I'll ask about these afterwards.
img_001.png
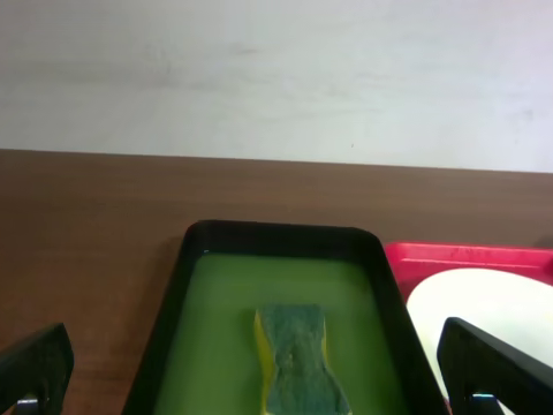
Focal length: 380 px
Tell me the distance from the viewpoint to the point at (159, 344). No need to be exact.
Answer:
roughly 25 centimetres
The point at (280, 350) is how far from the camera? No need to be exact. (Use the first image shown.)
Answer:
roughly 26 centimetres
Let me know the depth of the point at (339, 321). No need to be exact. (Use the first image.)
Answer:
roughly 32 centimetres
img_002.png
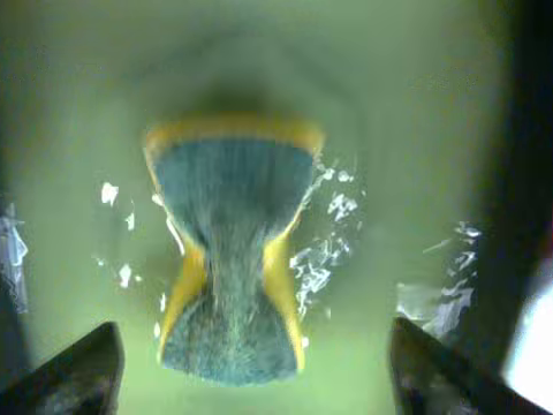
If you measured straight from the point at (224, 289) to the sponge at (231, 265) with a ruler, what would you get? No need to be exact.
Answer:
roughly 1 centimetre
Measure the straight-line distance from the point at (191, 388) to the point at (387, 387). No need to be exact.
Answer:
roughly 9 centimetres
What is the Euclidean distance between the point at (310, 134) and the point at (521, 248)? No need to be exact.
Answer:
roughly 10 centimetres
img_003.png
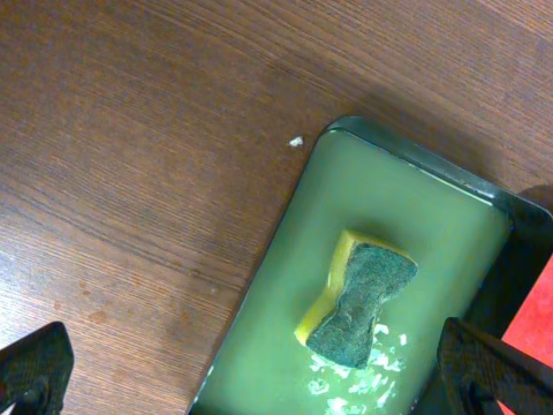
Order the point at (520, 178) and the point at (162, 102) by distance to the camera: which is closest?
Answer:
the point at (162, 102)
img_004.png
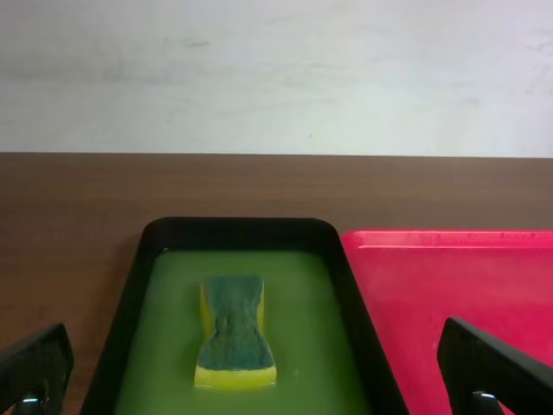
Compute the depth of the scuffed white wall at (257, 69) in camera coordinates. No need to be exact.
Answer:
roughly 57 centimetres
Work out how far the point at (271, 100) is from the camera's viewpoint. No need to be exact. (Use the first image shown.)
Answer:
roughly 59 centimetres
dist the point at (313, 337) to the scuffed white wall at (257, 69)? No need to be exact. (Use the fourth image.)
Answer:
roughly 41 centimetres
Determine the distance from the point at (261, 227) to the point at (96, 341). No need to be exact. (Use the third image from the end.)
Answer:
roughly 6 centimetres
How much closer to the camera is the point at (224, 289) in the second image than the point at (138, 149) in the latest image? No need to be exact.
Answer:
48 centimetres
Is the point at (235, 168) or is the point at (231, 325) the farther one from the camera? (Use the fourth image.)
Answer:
the point at (235, 168)
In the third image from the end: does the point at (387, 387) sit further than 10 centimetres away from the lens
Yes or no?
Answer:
yes
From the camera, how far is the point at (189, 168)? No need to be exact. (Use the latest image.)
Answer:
roughly 57 centimetres
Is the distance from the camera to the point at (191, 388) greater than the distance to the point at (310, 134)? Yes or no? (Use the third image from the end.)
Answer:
yes
